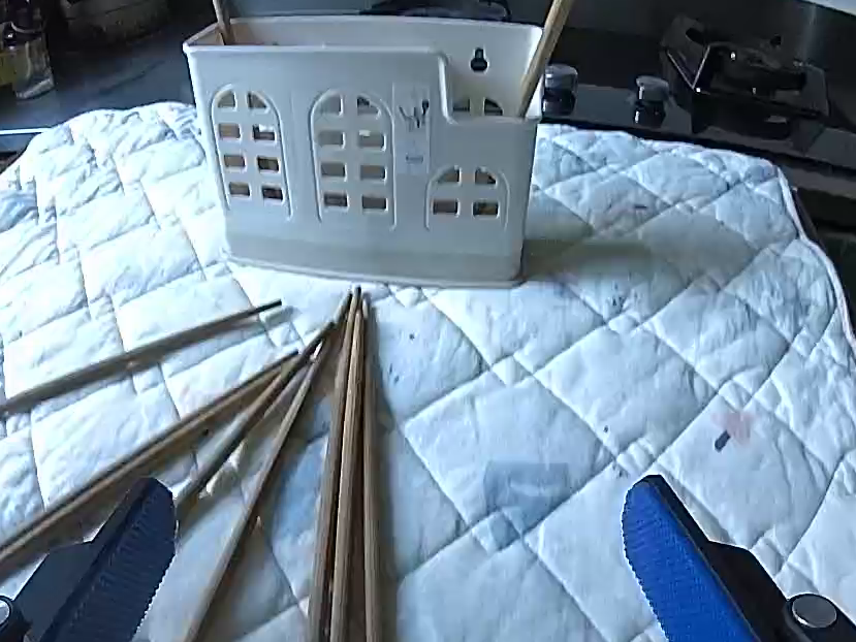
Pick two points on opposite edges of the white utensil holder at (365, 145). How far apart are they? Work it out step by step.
Real size ≈ 15.6 cm
Edges: (355, 277), (362, 17)
Size in pixels = √((362 − 355)² + (277 − 17)²) = 260 px
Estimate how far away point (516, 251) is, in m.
0.365
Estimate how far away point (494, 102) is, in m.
0.359
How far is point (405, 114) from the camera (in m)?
0.312
